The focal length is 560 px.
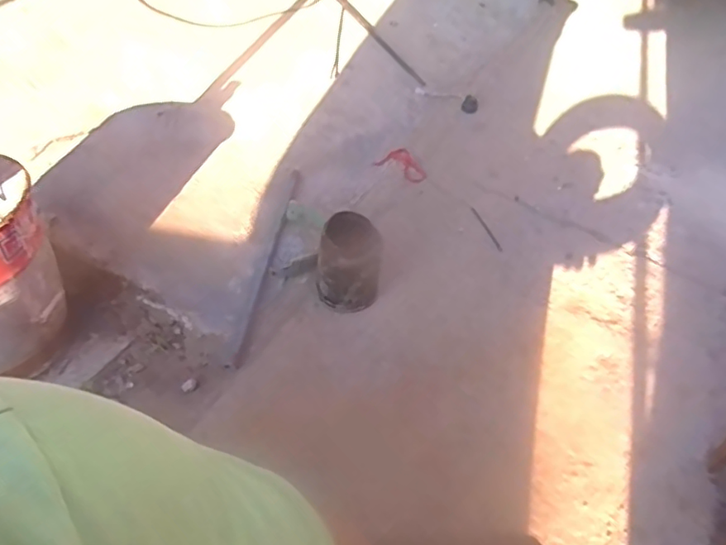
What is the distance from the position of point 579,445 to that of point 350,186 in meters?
0.83

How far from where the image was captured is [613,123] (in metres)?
1.76

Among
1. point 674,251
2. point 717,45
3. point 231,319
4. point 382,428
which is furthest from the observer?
point 717,45

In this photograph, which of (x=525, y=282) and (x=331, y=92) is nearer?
(x=525, y=282)

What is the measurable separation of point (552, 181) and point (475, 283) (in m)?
0.47

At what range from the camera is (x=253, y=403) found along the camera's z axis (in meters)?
1.04

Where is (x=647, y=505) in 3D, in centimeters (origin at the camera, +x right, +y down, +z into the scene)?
(46.2, 37.9, 92.7)

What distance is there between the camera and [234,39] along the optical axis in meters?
1.78

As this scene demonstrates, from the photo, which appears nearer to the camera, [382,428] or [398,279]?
[382,428]

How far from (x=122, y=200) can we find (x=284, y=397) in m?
0.59

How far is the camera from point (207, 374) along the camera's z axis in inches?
42.89

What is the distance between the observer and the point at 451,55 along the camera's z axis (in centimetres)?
193.1

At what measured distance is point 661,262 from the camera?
4.319 ft

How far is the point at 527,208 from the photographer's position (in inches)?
57.38

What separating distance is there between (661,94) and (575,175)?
1.965 ft

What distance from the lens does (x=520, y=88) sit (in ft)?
6.08

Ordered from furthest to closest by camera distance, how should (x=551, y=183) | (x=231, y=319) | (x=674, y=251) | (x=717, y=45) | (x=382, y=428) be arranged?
(x=717, y=45) > (x=551, y=183) > (x=674, y=251) > (x=231, y=319) > (x=382, y=428)

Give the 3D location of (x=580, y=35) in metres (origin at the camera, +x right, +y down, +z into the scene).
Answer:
(0.838, -0.914, 2.168)

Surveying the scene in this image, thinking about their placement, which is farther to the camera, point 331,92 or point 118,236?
point 331,92

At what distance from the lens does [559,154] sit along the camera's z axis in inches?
64.44

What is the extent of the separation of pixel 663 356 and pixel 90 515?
119.3 centimetres

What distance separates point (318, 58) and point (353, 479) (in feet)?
4.28

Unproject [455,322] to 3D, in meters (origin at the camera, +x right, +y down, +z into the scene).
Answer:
(0.194, 0.105, 1.188)
